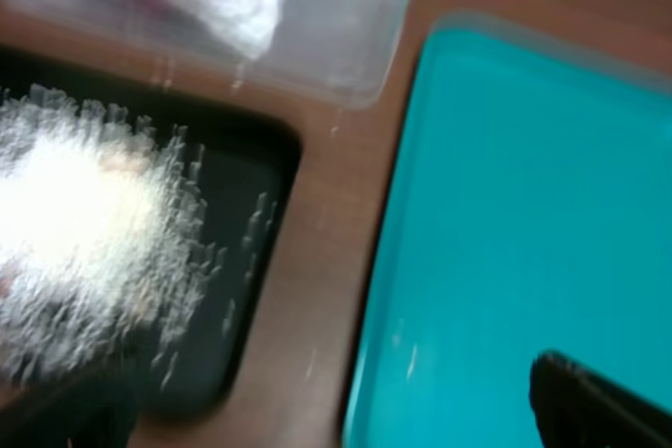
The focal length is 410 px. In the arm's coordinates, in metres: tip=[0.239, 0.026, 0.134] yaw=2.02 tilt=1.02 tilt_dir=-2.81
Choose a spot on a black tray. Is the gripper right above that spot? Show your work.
Black tray: pixel (253, 237)
Where the gripper would land: (284, 426)
Offset right in the picture ≈ -0.030 m
Offset up in the picture ≈ 0.109 m
Picture right, in the arm's axes = (cos(yaw), sin(yaw)) = (cos(2.02), sin(2.02)) = (-0.434, 0.901)
Picture up, in the arm's axes = (-sin(yaw), cos(yaw)) = (-0.901, -0.434)
Move = offset right × picture right + offset up × picture up = -0.030 × (-0.434, 0.901) + 0.109 × (-0.901, -0.434) = (-0.085, -0.074) m
New position = tip + move = (0.239, 0.026) + (-0.085, -0.074) = (0.154, -0.048) m
Distance to move = √((-0.085)² + (-0.074)²) = 0.113 m
Lined up (within 0.02 m)? 0.113 ≥ 0.02, so no
